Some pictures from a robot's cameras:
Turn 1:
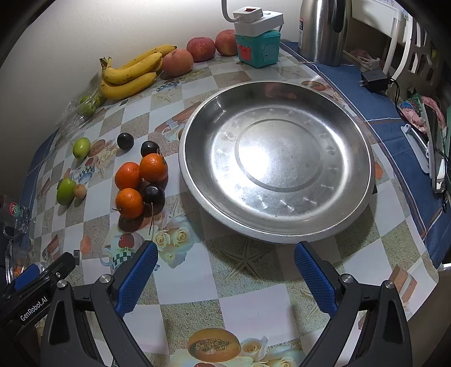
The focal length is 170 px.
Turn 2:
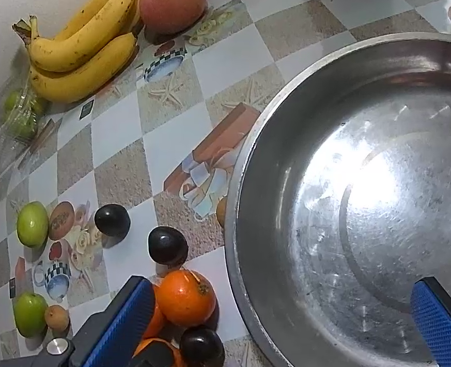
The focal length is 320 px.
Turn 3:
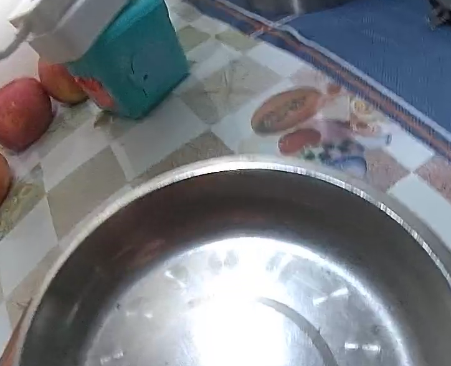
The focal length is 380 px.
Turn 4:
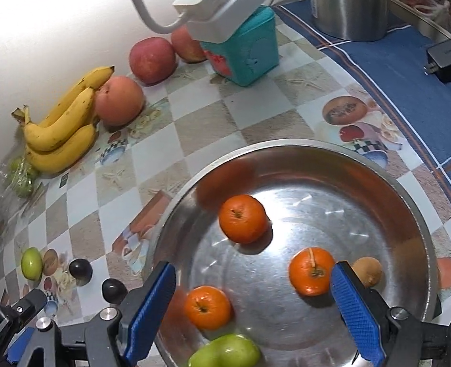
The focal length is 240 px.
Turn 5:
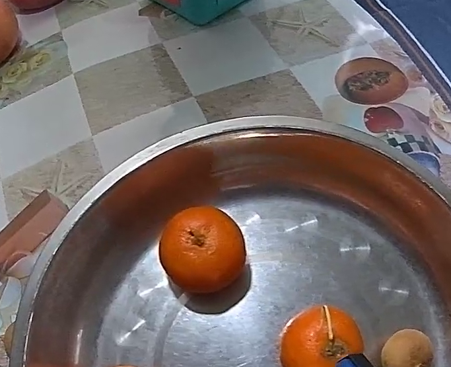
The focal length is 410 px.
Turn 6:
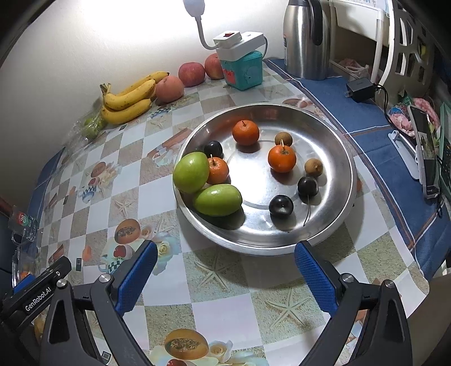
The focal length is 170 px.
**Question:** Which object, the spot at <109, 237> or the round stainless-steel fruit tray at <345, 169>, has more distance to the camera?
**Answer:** The spot at <109, 237>

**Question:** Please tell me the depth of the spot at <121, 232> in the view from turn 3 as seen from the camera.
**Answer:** 0.209 meters

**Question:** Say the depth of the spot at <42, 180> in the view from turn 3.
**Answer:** 0.320 meters

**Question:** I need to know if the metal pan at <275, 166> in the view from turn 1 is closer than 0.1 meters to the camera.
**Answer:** No

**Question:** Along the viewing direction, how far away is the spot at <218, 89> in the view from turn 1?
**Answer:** 0.270 meters

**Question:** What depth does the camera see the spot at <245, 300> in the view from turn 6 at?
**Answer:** 0.156 meters

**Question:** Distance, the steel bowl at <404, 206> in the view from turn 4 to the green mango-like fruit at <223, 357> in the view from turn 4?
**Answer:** 0.177 meters

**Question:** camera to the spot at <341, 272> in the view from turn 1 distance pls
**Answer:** 0.138 meters

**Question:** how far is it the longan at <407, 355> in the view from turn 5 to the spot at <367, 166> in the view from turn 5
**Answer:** 0.092 meters

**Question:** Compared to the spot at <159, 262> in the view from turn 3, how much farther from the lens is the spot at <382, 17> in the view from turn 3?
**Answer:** 0.095 meters

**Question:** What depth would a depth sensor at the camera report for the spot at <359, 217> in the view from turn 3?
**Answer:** 0.162 meters

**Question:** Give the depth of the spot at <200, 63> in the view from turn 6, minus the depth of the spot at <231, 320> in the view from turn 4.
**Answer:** 0.189 meters

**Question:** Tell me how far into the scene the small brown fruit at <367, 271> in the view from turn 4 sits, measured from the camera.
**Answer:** 0.148 meters

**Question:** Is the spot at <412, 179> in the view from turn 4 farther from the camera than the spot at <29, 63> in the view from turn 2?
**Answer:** No

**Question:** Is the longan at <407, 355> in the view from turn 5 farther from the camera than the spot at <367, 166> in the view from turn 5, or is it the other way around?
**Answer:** The spot at <367, 166> in the view from turn 5

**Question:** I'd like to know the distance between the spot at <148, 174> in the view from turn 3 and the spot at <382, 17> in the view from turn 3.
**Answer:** 0.242 meters

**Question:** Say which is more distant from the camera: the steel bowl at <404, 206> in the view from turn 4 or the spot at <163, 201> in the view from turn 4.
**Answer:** The spot at <163, 201> in the view from turn 4

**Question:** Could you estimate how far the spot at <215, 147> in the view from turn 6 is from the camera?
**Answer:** 0.244 meters

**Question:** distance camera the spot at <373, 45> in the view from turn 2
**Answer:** 0.175 meters

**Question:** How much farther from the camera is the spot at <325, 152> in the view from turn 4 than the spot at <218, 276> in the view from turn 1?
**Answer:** 0.031 meters

